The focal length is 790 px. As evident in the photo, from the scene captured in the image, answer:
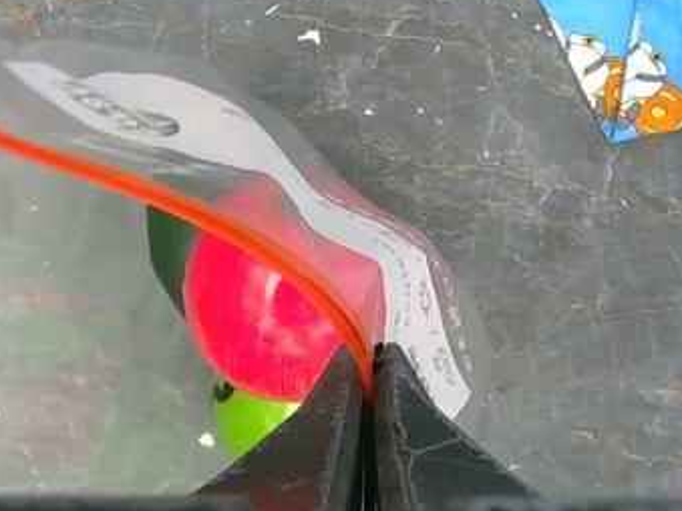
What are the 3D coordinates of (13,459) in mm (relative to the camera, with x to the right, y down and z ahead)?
(-152, 95, 369)

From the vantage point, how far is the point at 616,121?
0.40 metres

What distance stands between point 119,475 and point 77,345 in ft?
0.21

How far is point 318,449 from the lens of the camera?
0.308 feet

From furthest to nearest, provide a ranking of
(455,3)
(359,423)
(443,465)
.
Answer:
(455,3) → (359,423) → (443,465)

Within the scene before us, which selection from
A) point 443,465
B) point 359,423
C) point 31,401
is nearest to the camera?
point 443,465

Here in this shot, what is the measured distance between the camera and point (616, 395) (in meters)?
0.41

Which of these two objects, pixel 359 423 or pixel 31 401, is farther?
pixel 31 401

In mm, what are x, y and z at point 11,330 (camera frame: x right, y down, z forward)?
(-152, 35, 368)

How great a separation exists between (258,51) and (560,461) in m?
0.26

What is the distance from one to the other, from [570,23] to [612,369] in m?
0.18

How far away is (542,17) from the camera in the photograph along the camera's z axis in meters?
0.40

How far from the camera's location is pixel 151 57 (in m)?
0.38

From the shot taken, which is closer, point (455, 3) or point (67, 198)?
point (67, 198)

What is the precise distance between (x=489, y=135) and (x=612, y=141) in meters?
0.07

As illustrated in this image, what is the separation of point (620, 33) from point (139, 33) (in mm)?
244

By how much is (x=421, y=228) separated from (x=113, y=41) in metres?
0.17

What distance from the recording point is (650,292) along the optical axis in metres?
0.41

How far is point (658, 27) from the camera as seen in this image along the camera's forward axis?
407mm

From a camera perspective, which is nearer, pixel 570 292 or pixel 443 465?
pixel 443 465

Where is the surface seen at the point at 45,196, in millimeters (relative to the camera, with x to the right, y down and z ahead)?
(-137, -27, 370)

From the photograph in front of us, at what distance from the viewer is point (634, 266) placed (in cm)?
41.1

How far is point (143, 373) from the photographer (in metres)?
0.38
